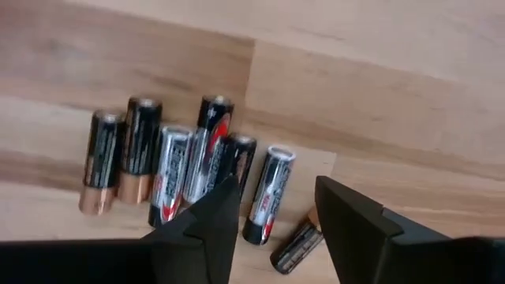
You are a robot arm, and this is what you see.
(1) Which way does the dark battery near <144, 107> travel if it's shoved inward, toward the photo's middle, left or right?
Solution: Right.
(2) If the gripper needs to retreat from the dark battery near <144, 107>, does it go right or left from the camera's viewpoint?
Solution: Right.
